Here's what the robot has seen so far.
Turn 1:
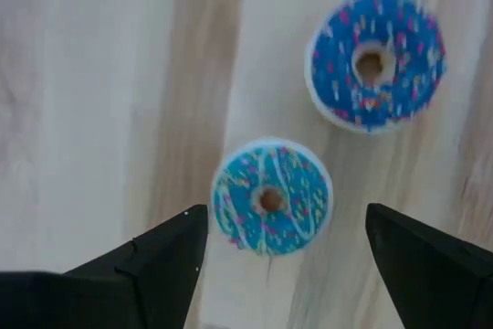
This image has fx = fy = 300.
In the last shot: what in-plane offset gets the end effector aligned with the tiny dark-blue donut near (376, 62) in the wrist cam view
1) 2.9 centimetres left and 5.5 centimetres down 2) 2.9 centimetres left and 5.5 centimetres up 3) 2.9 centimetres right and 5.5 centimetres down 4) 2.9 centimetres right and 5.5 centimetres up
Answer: 4
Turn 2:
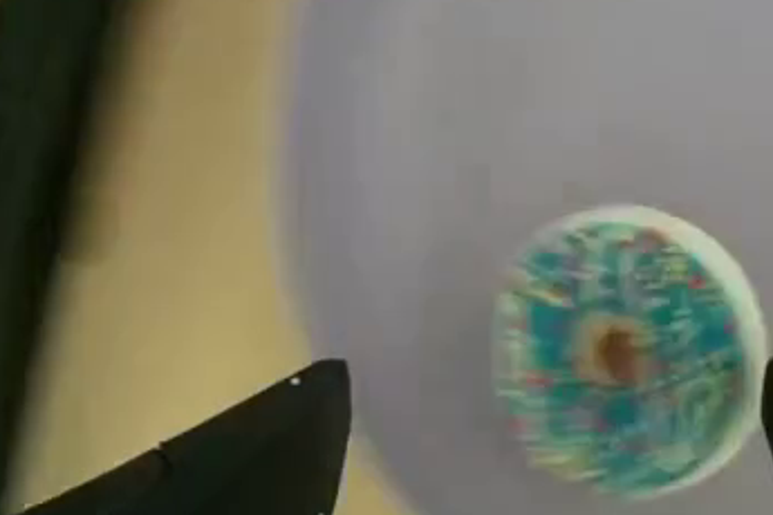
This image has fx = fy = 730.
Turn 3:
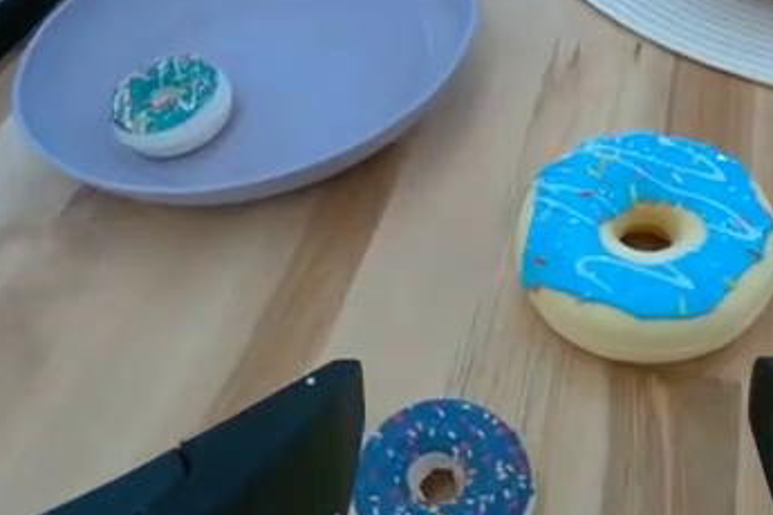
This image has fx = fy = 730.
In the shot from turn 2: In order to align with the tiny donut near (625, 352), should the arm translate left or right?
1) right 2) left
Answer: 1
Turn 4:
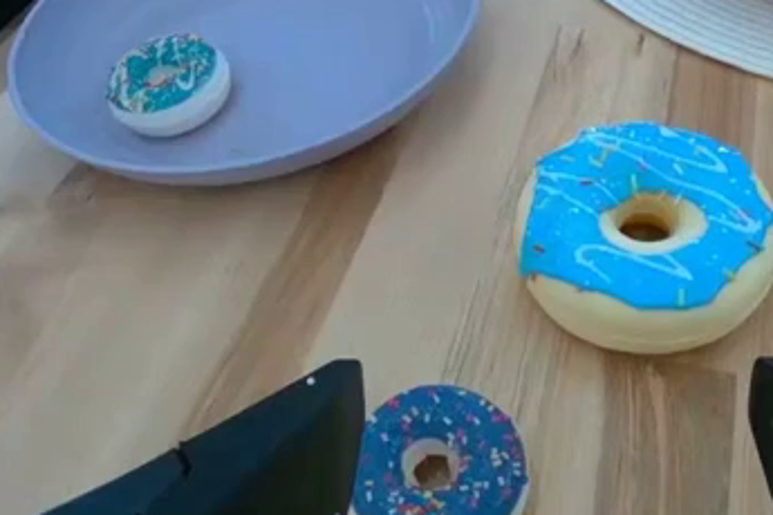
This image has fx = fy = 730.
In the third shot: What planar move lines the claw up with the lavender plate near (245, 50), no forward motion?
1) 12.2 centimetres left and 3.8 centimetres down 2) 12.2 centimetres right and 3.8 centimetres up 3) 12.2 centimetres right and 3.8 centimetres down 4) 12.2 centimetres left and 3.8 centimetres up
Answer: 4
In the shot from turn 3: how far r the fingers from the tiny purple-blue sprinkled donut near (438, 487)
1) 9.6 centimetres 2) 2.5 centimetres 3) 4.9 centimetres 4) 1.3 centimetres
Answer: 1
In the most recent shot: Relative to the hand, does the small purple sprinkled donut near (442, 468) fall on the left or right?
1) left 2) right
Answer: 1
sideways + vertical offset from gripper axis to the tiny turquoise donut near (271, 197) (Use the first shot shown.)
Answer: 0.7 centimetres left and 1.1 centimetres up
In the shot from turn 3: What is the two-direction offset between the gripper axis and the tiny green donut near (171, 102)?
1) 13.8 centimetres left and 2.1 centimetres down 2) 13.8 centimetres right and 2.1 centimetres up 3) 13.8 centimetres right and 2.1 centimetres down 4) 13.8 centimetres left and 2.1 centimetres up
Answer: 4
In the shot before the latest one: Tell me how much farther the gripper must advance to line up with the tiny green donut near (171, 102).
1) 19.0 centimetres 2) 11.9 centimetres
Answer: 1
